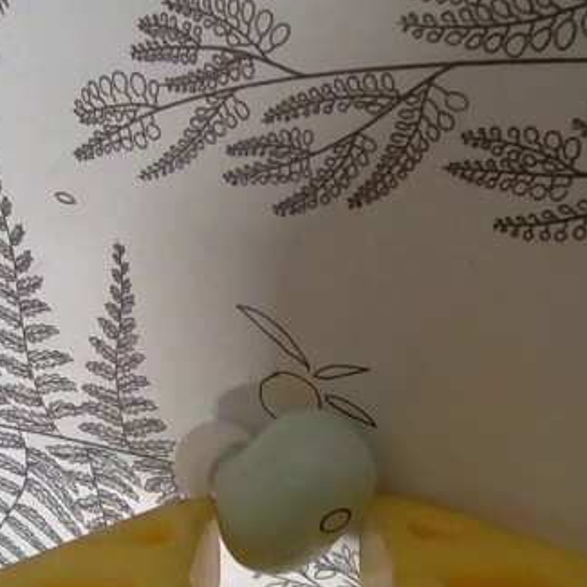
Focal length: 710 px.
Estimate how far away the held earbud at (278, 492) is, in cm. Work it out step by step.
Actual size ≈ 1.9 cm
Edge pixels: (269, 425), (289, 570)
Size in pixels = √((289 − 269)² + (570 − 425)²) = 146 px
Distance from the camera = focal length × actual size ÷ size in pixels = 710 × 1.9 ÷ 146 = 9.2 cm
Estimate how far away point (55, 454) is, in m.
0.114
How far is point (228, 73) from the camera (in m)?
0.082
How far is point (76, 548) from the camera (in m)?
0.076
